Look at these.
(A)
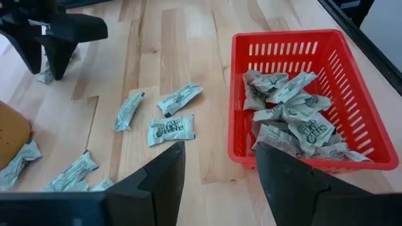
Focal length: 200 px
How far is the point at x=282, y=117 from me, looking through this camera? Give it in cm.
18.7
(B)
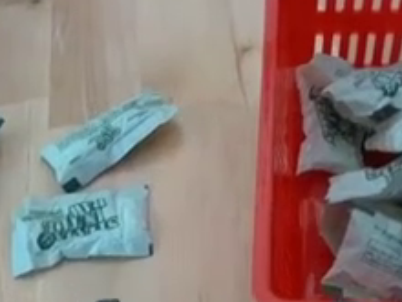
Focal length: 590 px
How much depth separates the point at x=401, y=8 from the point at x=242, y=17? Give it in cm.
5.8
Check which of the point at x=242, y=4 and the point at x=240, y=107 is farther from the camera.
point at x=242, y=4
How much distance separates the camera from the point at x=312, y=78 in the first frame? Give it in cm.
20.8
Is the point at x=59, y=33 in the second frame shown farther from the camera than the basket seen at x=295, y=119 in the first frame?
Yes.
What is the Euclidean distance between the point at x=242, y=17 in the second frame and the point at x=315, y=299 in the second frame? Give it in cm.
15.4
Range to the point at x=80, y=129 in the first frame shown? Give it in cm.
25.4
